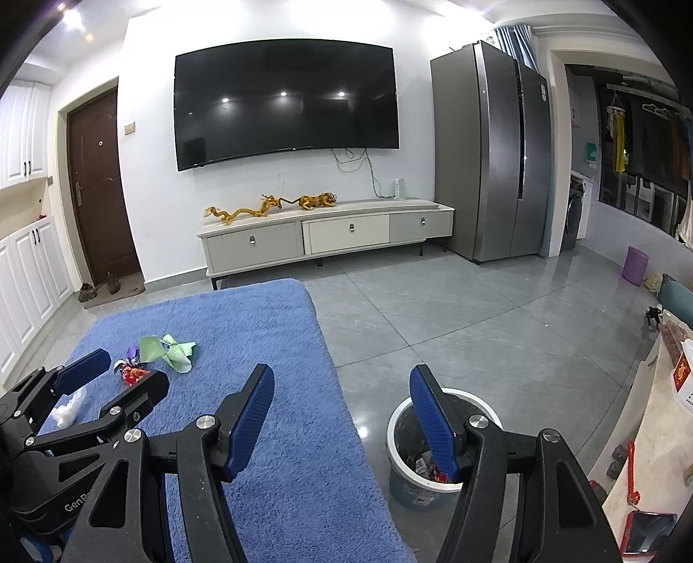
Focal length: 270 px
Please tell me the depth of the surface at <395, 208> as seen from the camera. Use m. 1.740 m
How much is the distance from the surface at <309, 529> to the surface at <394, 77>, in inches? 90.2 in
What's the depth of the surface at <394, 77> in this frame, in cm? 142.6 cm
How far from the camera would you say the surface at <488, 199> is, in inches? 61.2 in
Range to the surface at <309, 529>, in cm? 16.7 cm
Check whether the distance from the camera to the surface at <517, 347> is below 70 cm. No
